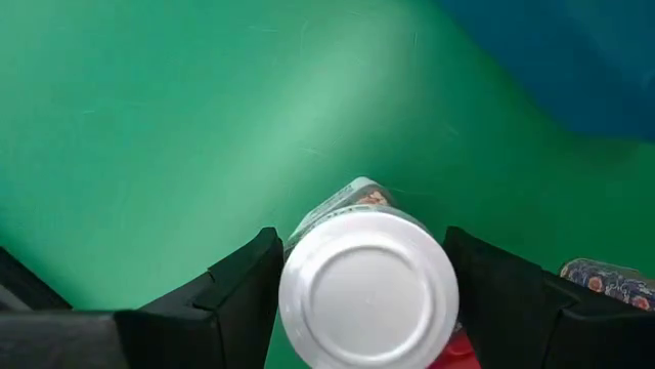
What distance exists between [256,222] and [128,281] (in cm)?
8.8

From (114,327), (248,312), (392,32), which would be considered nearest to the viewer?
(114,327)

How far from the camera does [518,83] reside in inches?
7.06

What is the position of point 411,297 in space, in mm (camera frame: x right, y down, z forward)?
(20, 28, 83)

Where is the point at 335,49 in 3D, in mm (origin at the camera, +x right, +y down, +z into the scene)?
(3, -76, 182)

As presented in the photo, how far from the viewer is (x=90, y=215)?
0.196 m

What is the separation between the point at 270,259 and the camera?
87 millimetres

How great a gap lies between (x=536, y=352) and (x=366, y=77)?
152mm

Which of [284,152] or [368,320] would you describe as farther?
[284,152]

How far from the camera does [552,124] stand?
0.600 feet

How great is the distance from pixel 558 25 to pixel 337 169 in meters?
0.116

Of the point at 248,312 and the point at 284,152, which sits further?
the point at 284,152

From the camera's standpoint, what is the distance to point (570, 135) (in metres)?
0.184

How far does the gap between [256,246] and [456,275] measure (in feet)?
0.186

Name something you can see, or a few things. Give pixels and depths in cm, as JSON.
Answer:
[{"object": "white-capped little jar", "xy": [368, 295], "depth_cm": 8.3}]

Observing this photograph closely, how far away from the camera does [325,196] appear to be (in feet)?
0.622

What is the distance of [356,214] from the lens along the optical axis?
8.4cm

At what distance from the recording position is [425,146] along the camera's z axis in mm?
186
